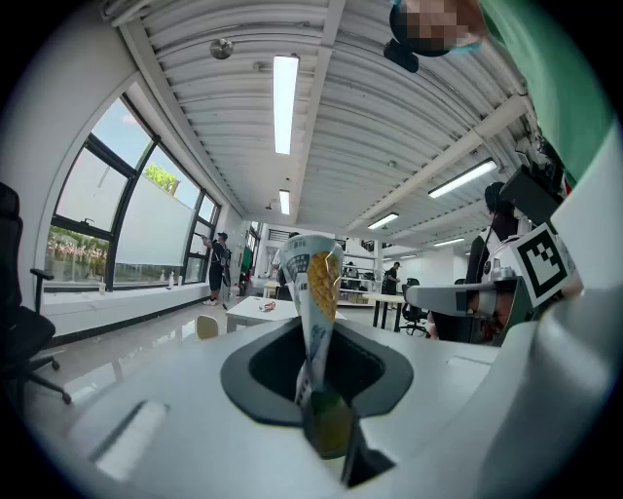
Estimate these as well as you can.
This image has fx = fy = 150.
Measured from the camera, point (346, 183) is 2.79 m away.
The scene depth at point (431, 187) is 2.30 m.
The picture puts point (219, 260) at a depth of 3.02 m.
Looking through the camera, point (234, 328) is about 0.77 m away.
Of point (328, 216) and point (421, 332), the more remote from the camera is point (328, 216).
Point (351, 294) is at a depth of 4.83 m.
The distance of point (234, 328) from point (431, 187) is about 3.64 m.
